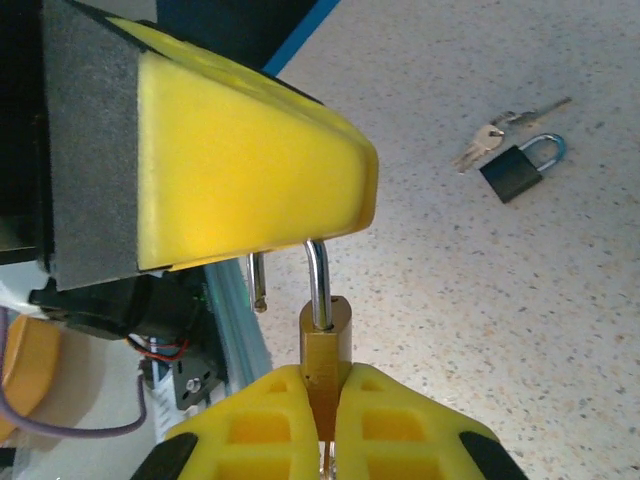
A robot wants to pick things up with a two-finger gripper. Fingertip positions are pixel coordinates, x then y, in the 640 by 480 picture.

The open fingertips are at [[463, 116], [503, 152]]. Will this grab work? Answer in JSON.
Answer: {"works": false, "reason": "misses"}

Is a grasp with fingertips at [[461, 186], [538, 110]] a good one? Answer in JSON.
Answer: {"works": false, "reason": "slips"}

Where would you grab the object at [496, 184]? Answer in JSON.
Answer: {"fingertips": [[506, 143], [550, 194]]}

